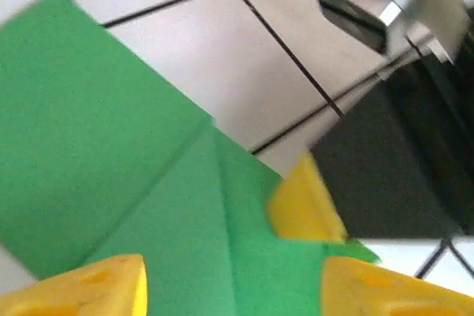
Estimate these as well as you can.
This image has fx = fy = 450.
Say how far the tool tip is from the green paper at (x=46, y=129).
(A) 0.274 m
(B) 0.555 m
(C) 0.136 m
(D) 0.067 m
Answer: (C)
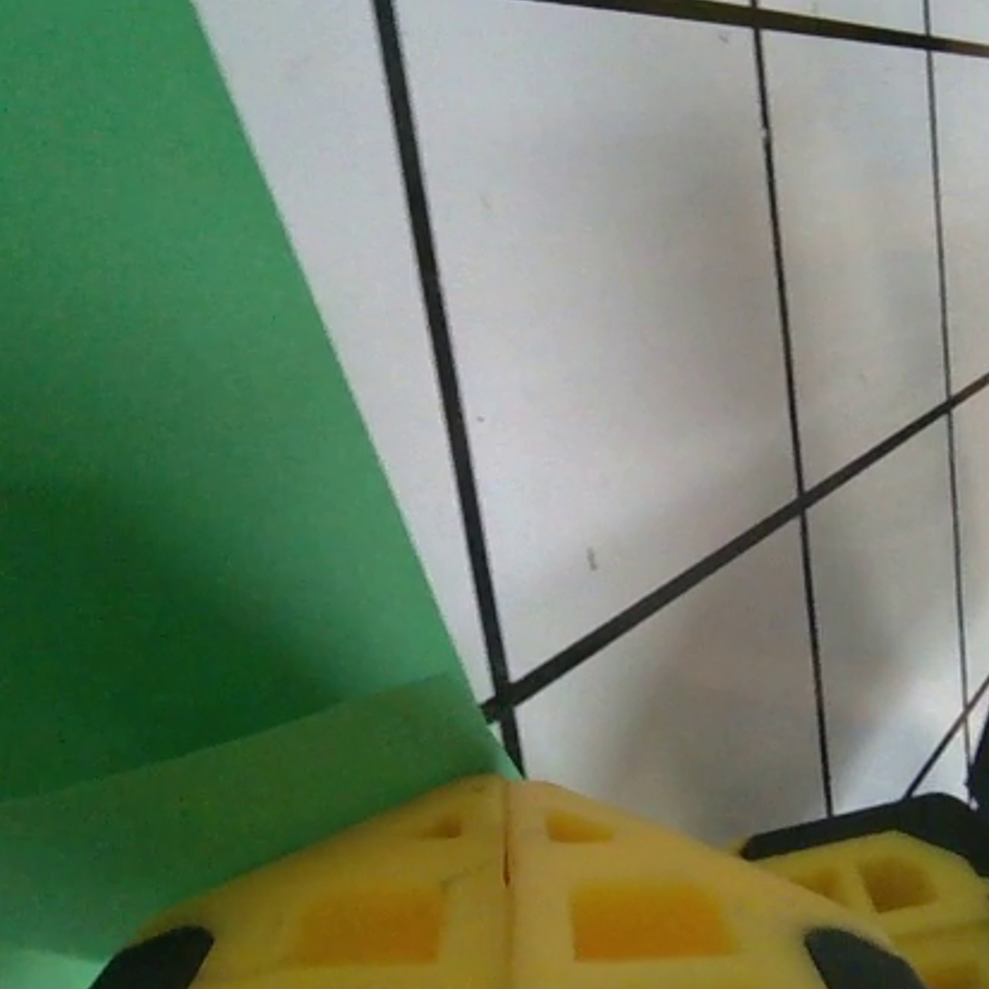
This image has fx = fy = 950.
Say how far the tool tip is from the green sheet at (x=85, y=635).
(A) 0.065 m
(B) 0.044 m
Answer: (B)
